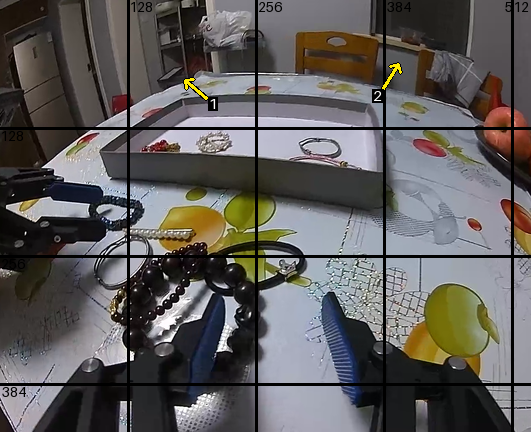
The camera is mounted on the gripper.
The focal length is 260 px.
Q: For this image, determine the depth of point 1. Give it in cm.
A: 230.4 centimeters
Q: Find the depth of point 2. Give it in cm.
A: 101.5 centimeters
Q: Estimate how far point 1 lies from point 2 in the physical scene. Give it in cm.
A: 206.0 centimeters
